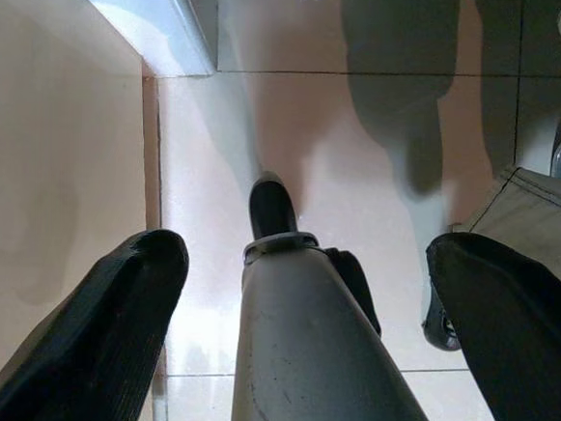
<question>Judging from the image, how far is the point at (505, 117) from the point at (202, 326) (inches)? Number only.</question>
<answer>22.6</answer>
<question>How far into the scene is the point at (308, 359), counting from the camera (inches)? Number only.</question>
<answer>5.5</answer>
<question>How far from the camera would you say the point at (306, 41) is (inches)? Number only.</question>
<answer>22.7</answer>
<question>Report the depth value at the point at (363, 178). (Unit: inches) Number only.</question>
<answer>24.0</answer>
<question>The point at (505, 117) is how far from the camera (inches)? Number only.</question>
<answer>23.7</answer>
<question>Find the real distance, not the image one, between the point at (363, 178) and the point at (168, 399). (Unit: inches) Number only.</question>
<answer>18.7</answer>
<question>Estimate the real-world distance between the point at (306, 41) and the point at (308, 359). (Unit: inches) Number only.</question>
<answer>21.0</answer>
